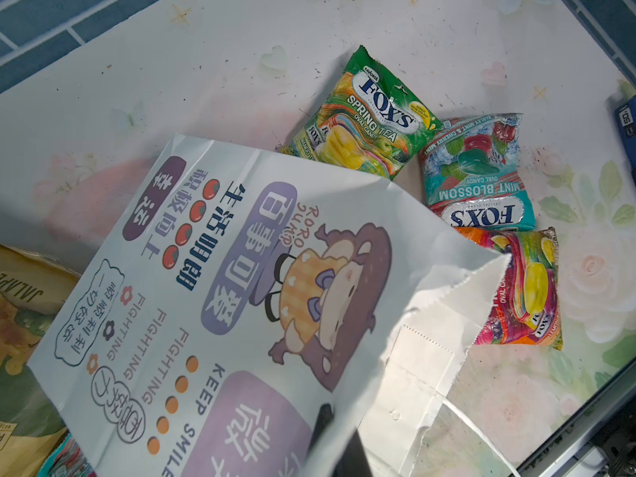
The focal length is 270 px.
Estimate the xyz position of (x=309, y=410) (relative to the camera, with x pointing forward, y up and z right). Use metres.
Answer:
(0.102, -0.064, -0.003)

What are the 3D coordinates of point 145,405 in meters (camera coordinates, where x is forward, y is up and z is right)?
(0.139, -0.081, -0.089)

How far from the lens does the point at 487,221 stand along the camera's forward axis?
0.291m

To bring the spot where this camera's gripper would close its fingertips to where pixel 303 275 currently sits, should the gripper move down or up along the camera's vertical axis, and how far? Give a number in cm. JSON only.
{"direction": "up", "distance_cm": 4.0}

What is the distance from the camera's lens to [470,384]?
0.298 meters

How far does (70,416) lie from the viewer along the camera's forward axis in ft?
0.526

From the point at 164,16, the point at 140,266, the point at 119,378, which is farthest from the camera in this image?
the point at 164,16

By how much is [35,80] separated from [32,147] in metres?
0.081

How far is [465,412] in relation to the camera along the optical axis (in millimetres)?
292

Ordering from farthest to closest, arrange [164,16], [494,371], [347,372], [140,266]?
[164,16]
[494,371]
[140,266]
[347,372]

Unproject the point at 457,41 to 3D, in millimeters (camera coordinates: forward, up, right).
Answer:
(377, 252, 193)

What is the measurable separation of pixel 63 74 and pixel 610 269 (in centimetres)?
72.3

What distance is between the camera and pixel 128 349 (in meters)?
0.158

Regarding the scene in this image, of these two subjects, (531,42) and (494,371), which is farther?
(531,42)

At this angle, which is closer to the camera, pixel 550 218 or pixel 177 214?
pixel 177 214

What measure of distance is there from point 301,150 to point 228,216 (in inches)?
6.73

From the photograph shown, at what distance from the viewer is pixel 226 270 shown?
0.151 m

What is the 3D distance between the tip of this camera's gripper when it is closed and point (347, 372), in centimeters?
1.5

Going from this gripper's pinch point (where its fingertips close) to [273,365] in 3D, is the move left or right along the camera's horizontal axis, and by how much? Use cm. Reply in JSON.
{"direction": "left", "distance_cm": 2.5}

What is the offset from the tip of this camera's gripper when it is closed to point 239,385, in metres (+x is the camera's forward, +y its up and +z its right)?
(0.032, -0.006, -0.041)

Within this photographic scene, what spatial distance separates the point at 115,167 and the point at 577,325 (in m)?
0.593

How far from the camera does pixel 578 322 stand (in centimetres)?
30.8

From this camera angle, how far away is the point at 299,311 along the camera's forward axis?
0.407 feet

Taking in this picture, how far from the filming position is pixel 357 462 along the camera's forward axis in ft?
0.205

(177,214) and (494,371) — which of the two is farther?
(494,371)

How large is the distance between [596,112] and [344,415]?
51.7 cm

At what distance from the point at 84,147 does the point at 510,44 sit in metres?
0.570
